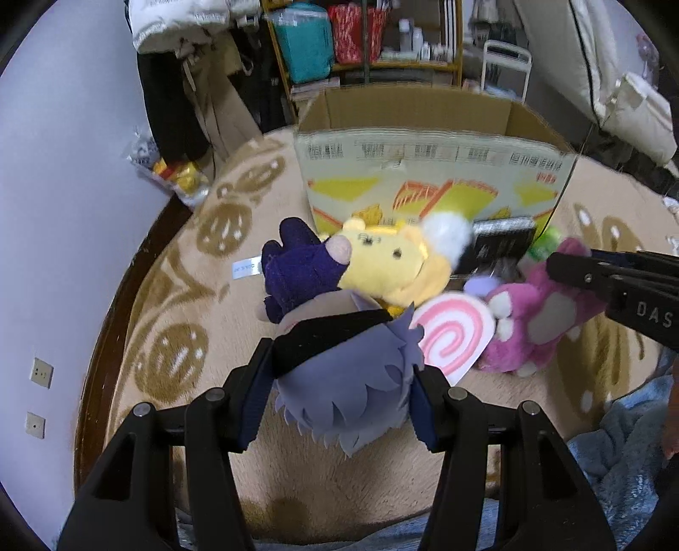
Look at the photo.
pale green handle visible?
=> Nope.
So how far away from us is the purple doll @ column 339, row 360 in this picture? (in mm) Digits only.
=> 94
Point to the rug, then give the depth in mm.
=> column 178, row 296, 273 millimeters
